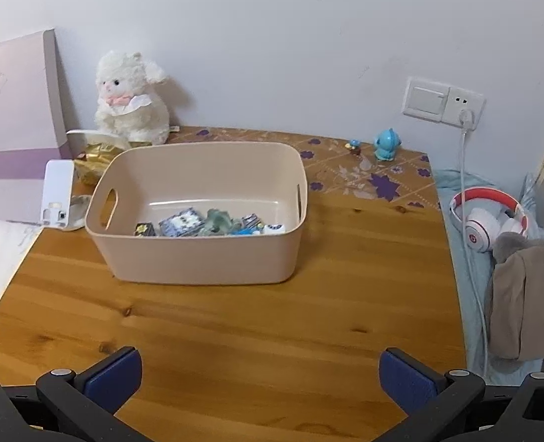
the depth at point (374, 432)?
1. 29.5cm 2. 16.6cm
1.
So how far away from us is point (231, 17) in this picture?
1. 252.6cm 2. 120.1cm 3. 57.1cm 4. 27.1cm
3.
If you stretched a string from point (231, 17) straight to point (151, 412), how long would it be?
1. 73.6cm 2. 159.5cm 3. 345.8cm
1.
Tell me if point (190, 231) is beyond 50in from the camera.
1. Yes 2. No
2.
